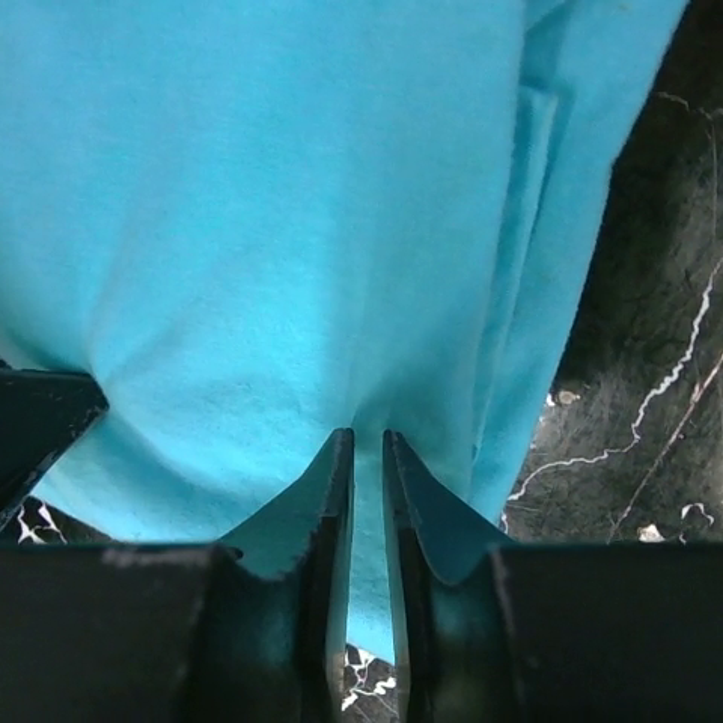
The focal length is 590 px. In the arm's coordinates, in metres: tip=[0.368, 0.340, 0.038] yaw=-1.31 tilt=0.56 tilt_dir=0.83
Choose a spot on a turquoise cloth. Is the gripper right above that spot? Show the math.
Turquoise cloth: pixel (295, 219)
Spot straight below the gripper: (371, 437)
Gap right in the picture ≈ -0.019 m
Gap up in the picture ≈ 0.055 m
Picture right, in the arm's axes = (cos(yaw), sin(yaw)) = (cos(-1.31), sin(-1.31)) = (0.258, -0.966)
Picture up, in the arm's axes = (-sin(yaw), cos(yaw)) = (0.966, 0.258)
Move = gap right × picture right + gap up × picture up = -0.019 × (0.258, -0.966) + 0.055 × (0.966, 0.258) = (0.048, 0.033) m
Goal = tip + move = (0.368, 0.340) + (0.048, 0.033) = (0.416, 0.373) m
Length of the move = √(0.048² + 0.033²) = 0.058 m
Lined up (within 0.02 m)? 0.058 ≥ 0.02, so no
